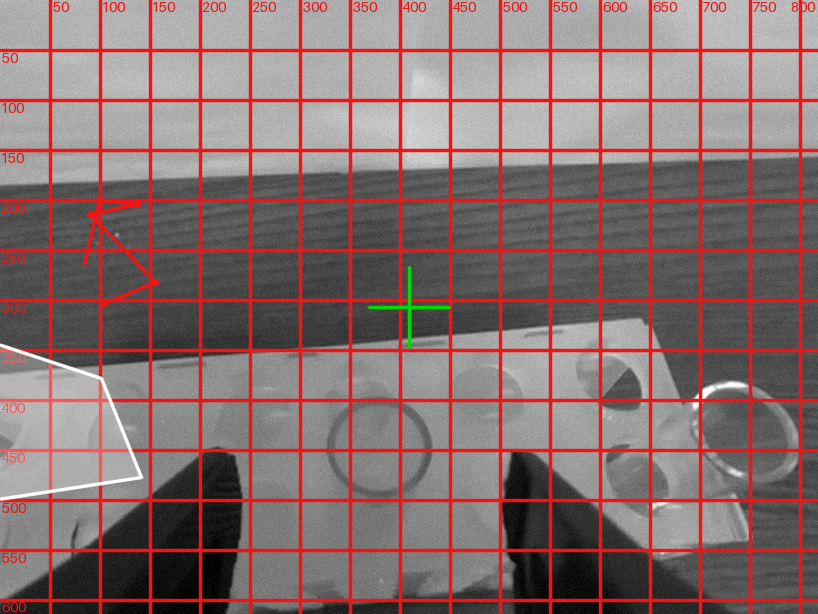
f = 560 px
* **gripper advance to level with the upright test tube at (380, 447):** 1.1 inches.
